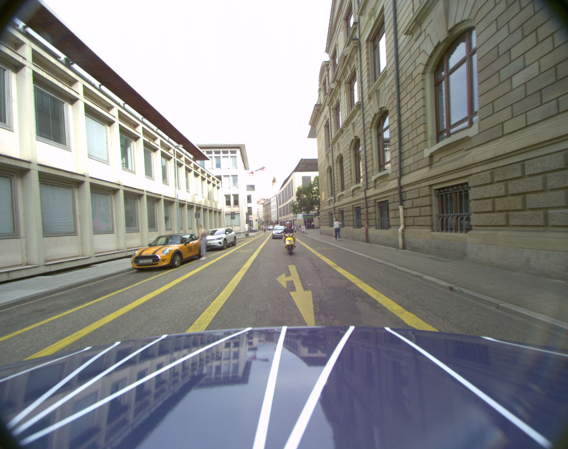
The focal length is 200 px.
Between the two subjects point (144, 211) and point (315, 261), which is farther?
point (144, 211)

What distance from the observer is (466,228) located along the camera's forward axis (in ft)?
20.3

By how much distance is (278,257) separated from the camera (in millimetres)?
10164

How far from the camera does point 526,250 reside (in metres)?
4.65

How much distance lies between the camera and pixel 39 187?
7657 millimetres

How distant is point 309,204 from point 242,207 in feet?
76.2

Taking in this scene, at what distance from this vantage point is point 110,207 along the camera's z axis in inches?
422

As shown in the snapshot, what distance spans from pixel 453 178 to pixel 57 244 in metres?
15.0

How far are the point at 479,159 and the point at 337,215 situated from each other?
44.5 feet

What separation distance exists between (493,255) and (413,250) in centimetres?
325

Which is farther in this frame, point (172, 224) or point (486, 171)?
point (172, 224)

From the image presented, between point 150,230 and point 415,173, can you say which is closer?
point 415,173

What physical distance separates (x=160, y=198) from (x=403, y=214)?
51.8 ft

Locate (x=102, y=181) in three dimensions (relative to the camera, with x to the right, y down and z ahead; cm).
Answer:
(-950, -236, 1035)

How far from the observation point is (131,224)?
1272 centimetres

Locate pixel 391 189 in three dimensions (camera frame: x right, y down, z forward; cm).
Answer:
(530, -182, 990)

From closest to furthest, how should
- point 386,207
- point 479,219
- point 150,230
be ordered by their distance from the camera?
point 479,219
point 386,207
point 150,230

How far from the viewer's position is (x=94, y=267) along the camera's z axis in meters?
9.45

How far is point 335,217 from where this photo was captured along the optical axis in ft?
65.3

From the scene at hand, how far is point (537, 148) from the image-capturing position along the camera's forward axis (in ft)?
14.2

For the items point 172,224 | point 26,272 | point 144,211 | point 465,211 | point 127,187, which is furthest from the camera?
point 172,224

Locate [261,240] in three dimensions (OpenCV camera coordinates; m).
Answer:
(-2.71, 1.57, 23.16)

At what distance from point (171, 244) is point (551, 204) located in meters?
13.3
